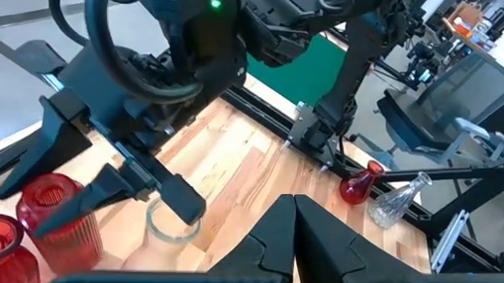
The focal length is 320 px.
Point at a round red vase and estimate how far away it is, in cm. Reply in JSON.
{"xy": [356, 185], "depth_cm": 70.8}
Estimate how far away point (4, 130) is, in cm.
138.5
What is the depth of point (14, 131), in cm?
139.8
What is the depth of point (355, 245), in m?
0.069
